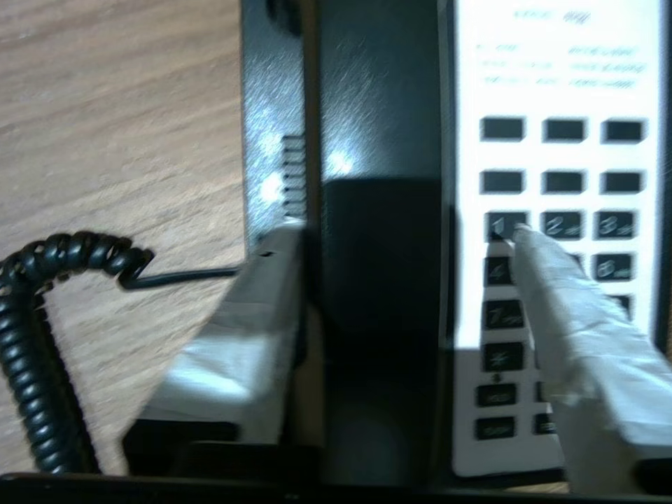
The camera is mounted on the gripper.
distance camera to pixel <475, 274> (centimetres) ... 15
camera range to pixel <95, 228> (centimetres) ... 19
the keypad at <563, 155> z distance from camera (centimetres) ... 14
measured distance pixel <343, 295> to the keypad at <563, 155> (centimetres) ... 10
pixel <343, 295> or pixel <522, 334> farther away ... pixel <522, 334>
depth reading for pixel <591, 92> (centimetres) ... 14
